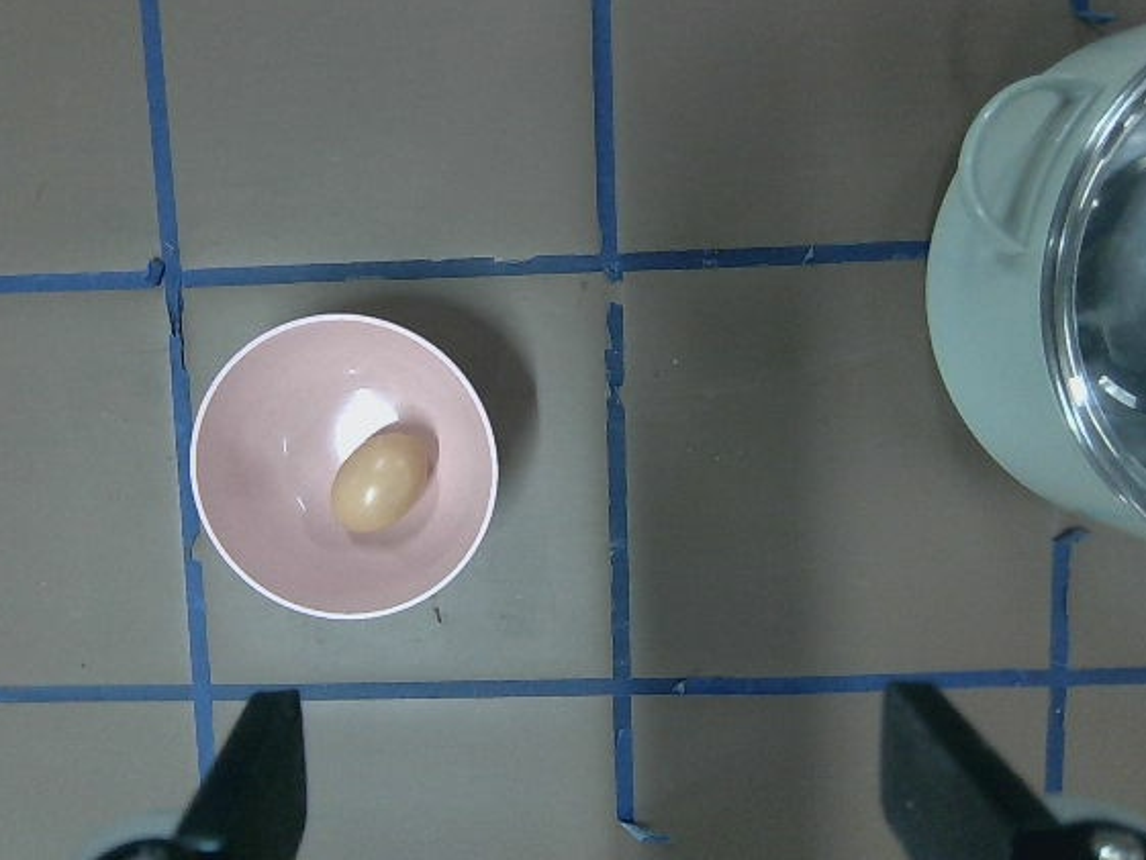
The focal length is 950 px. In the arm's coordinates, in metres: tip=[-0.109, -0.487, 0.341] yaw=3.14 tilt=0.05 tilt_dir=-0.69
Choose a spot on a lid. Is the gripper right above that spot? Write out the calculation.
Lid: pixel (1126, 211)
Going straight down, the gripper lands at: (563, 423)
Error right in the picture ≈ 0.267 m
Error up in the picture ≈ 0.101 m
Picture right, in the arm's axes = (cos(yaw), sin(yaw)) = (cos(3.14), sin(3.14)) = (-1.000, 0.002)
Picture up, in the arm's axes = (-sin(yaw), cos(yaw)) = (-0.002, -1.000)
Move = error right · picture right + error up · picture up = 0.267 · (-1.000, 0.002) + 0.101 · (-0.002, -1.000) = (-0.267, -0.100) m
Goal = tip + move = (-0.109, -0.487) + (-0.267, -0.100) = (-0.376, -0.587) m
Length of the move = √((-0.267)² + (-0.100)²) = 0.285 m
Lined up (within 0.02 m)? 0.285 ≥ 0.02, so no
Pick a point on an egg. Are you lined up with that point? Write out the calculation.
Egg: pixel (380, 481)
Going straight down, the gripper lands at: (563, 423)
Error right in the picture ≈ -0.095 m
Error up in the picture ≈ -0.024 m
Picture right, in the arm's axes = (cos(yaw), sin(yaw)) = (cos(3.14), sin(3.14)) = (-1.000, 0.002)
Picture up, in the arm's axes = (-sin(yaw), cos(yaw)) = (-0.002, -1.000)
Move = error right · picture right + error up · picture up = -0.095 · (-1.000, 0.002) + (-0.024) · (-0.002, -1.000) = (0.095, 0.024) m
Goal = tip + move = (-0.109, -0.487) + (0.095, 0.024) = (-0.014, -0.463) m
Length of the move = √(0.095² + 0.024²) = 0.098 m
Lined up (within 0.02 m)? 0.098 ≥ 0.02, so no
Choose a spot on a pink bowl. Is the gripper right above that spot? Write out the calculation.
Pink bowl: pixel (323, 380)
Going straight down, the gripper lands at: (563, 423)
Error right in the picture ≈ -0.126 m
Error up in the picture ≈ 0.028 m
Picture right, in the arm's axes = (cos(yaw), sin(yaw)) = (cos(3.14), sin(3.14)) = (-1.000, 0.002)
Picture up, in the arm's axes = (-sin(yaw), cos(yaw)) = (-0.002, -1.000)
Move = error right · picture right + error up · picture up = -0.126 · (-1.000, 0.002) + 0.028 · (-0.002, -1.000) = (0.126, -0.028) m
Goal = tip + move = (-0.109, -0.487) + (0.126, -0.028) = (0.017, -0.515) m
Length of the move = √(0.126² + (-0.028)²) = 0.129 m
Lined up (within 0.02 m)? 0.129 ≥ 0.02, so no
